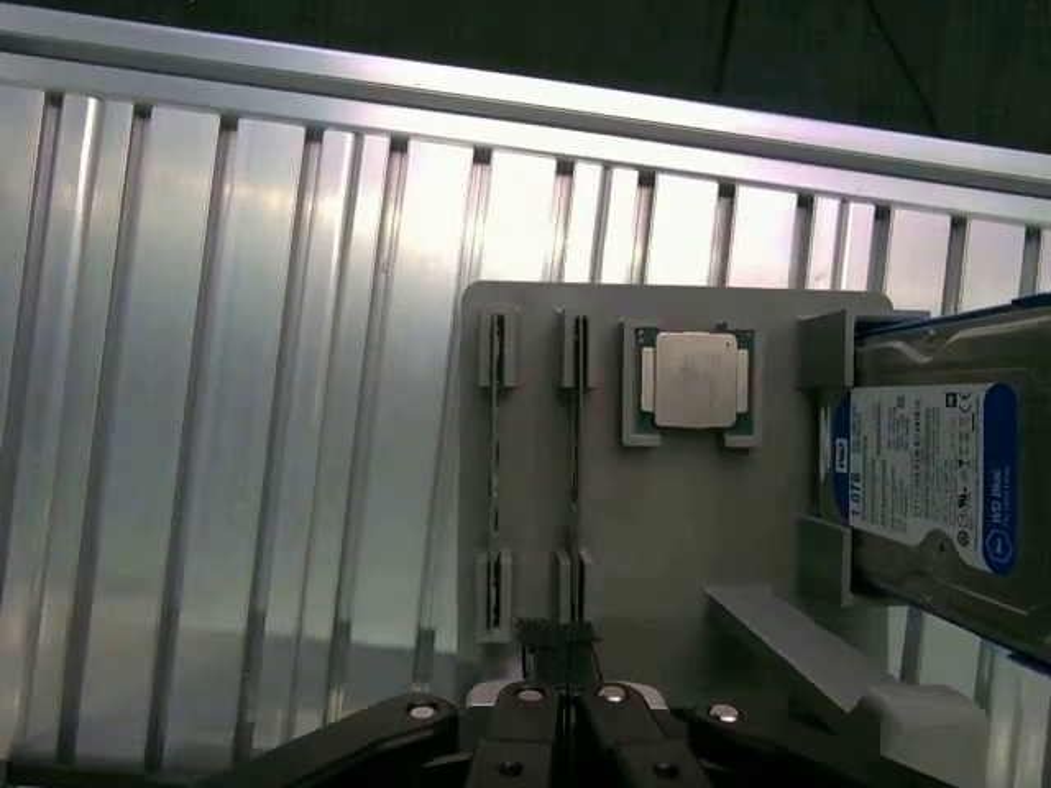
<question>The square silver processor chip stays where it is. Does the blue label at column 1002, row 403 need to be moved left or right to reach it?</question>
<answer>left</answer>
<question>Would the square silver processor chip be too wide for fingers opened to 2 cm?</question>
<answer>yes</answer>
